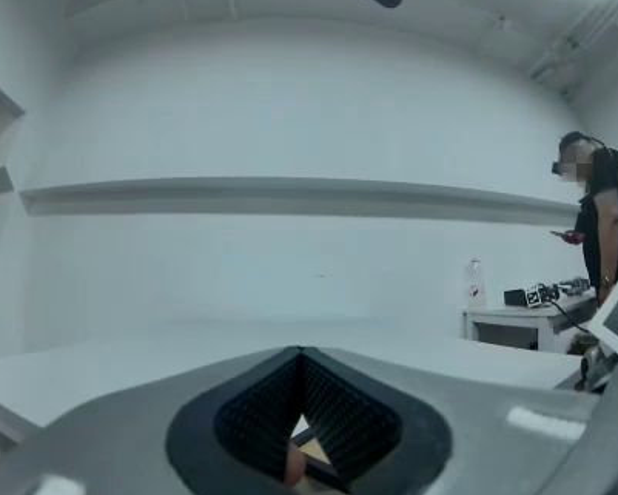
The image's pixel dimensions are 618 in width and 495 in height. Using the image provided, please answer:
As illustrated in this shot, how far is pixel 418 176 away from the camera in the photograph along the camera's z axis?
116.1 centimetres

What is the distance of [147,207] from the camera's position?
1.120 meters

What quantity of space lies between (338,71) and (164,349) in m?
1.643

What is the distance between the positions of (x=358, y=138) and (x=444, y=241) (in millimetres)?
756

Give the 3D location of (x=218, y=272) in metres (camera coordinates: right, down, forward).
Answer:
(-0.452, 0.127, 1.109)

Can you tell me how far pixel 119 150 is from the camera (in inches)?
40.95

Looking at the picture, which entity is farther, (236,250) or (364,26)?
(364,26)

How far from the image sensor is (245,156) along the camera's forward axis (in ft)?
3.586

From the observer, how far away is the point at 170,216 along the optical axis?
1.126 m

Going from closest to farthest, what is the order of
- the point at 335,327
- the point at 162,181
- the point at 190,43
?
the point at 335,327 < the point at 162,181 < the point at 190,43

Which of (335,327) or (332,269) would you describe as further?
(332,269)

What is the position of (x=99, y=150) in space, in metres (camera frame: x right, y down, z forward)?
(-1.267, -0.572, 1.028)

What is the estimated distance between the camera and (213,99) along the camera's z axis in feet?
3.712

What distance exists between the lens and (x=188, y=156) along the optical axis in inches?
42.06

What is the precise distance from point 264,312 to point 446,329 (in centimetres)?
98.3

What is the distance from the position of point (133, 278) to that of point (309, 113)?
1323mm

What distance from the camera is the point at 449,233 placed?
1.239 meters

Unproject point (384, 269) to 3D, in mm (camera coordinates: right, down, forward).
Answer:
(391, 114, 1181)

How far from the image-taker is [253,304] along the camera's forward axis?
1.102 metres

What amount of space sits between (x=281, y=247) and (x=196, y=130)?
2.620 feet

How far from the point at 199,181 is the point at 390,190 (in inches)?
39.60

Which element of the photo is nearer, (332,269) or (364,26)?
(332,269)

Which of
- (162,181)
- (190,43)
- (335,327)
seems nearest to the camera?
(335,327)
